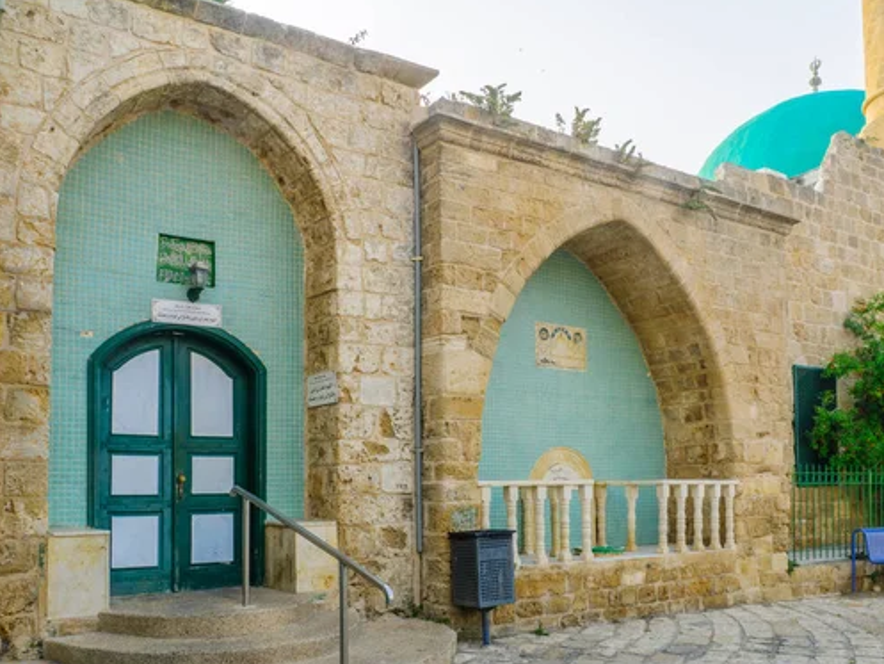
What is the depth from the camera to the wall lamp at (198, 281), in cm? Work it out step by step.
Opposite edges: (200, 261), (196, 302)
Actual size across the line of sight ≈ 27.7 cm
Size in pixels = sqrt((200 - 196)^2 + (302 - 261)^2) = 41 px
Focal length ≈ 1010 px
Depth = focal length * actual size / size in pixels = 1010 * 27.7 / 41 = 682.4 cm
